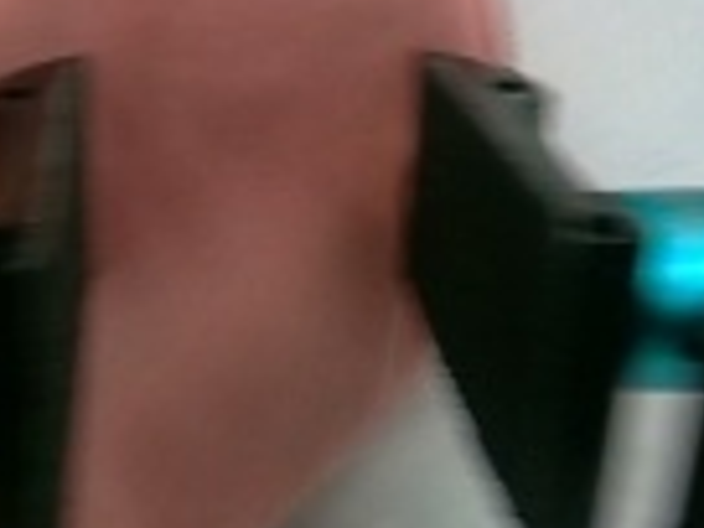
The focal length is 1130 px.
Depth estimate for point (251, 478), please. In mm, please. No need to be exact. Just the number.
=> 101
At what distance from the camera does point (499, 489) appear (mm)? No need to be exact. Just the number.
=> 93
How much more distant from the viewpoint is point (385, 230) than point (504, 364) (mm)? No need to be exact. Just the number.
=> 20
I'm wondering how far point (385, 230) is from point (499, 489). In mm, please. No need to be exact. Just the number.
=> 28
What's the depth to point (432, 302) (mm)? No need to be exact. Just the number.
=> 103
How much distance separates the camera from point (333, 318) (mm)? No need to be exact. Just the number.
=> 106
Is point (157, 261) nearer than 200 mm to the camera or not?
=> Yes
